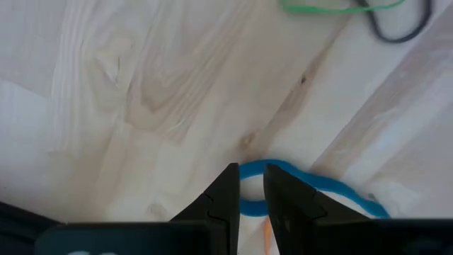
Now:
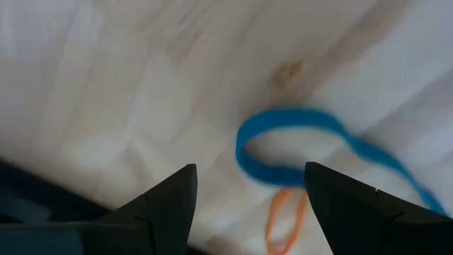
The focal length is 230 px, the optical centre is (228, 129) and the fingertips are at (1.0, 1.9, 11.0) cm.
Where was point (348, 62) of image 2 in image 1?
[284, 127]
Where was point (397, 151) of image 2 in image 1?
[342, 176]
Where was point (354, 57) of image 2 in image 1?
[287, 123]
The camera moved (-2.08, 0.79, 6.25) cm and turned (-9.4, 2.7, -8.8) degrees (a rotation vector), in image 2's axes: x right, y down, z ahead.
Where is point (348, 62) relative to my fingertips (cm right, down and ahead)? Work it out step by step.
In image 1: (284, 127)
Lens distortion: small
Corrected for the turn = (284, 127) rotated by (9.4, -2.7, 8.8) degrees = (276, 97)
Parallax in x = 276 - 348 = -72 px
Pixels from centre = 276 - 228 = 48 px
Depth = (focal length × move right - pixels from centre × move ahead) / parallax = (230 × (-2.08) - 48 × 6.25) / (-72) = (-478.4 - 300) / (-72) = -778.4 / (-72) = 10.8 cm
Right of the camera = (x - centre x) × depth / focal length = (348 - 228) × 10.8 / 230 = 5.6 cm
Down from the camera = (y - centre y) × depth / focal length = (62 - 129) × 10.8 / 230 = -3.1 cm
Offset = (right, down, depth) - fingertips = (5.6, -3.1, 10.8) - (1.0, 1.9, 11.0) = (4.6, -5.0, -0.2) cm
Between the fingers? no
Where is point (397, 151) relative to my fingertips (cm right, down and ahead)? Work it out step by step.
In image 1: (342, 176)
Lens distortion: small
Corrected for the turn = (342, 176) rotated by (9.4, -2.7, 8.8) degrees = (321, 152)
Parallax in x = 321 - 397 = -76 px
Pixels from centre = 321 - 228 = 93 px
Depth = (focal length × move right - pixels from centre × move ahead) / parallax = (230 × (-2.08) - 93 × 6.25) / (-76) = (-478.4 - 581.25) / (-76) = -1059.65 / (-76) = 13.9 cm
Right of the camera ≈ 10.4 cm
Down from the camera ≈ 1.3 cm
Offset = (right, down, depth) - fingertips = (10.4, 1.3, 13.9) - (1.0, 1.9, 11.0) = (9.4, -0.6, 2.9) cm
Between the fingers? no
